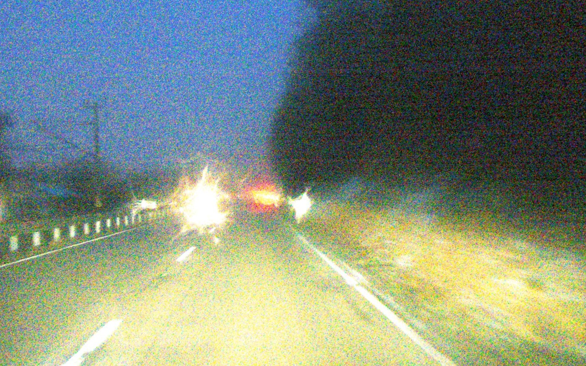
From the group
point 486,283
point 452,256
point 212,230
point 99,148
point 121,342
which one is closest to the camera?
point 121,342

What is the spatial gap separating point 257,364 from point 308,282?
584 centimetres

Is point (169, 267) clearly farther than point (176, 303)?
Yes

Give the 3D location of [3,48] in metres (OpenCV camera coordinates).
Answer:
(-6.73, -2.99, 15.73)

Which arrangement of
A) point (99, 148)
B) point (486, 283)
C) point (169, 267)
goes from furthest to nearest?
point (99, 148)
point (169, 267)
point (486, 283)

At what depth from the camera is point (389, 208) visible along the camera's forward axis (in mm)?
21770

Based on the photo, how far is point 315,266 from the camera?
48.5 ft

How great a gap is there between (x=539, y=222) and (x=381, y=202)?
47.9ft

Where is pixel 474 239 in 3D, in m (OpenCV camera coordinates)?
(2.97, 0.88, 11.51)

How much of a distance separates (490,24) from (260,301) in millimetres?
8389

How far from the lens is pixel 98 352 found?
685 centimetres

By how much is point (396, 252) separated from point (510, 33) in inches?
198

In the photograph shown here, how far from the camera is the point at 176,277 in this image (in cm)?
1258

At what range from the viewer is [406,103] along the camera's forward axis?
90.2 ft

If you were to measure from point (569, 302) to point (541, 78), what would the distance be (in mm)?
7179

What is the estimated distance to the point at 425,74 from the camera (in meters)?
23.1

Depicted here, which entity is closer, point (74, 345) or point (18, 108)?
point (74, 345)

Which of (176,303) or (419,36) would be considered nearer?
(176,303)

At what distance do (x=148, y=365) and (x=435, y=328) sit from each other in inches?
133

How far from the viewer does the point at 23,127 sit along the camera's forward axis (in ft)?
52.3

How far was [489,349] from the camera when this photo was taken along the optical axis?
6624mm

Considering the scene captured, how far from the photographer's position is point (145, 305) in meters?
9.36

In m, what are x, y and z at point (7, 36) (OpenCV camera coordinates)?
(-6.56, -3.22, 15.55)
